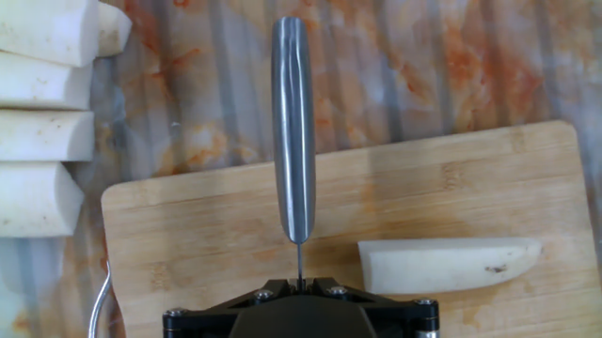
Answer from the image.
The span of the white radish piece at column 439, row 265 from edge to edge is 1.3 in.
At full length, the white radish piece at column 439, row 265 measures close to 4.5 in.
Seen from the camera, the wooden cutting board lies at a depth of 11.6 in.
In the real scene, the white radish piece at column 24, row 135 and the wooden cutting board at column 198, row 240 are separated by 5.1 in, point to point.
